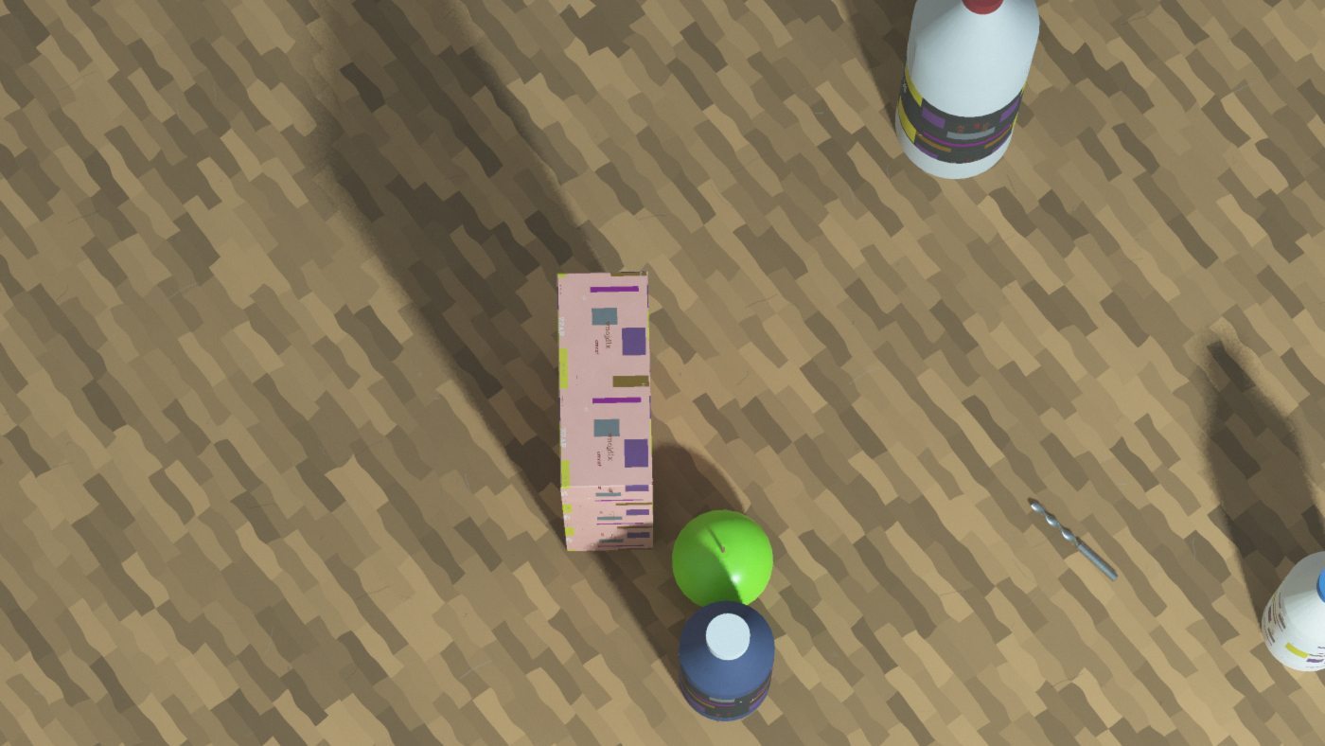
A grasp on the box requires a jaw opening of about 0.06 m.
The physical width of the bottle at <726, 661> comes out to 0.07 m.
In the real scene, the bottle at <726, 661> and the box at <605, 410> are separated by 0.19 m, point to point.
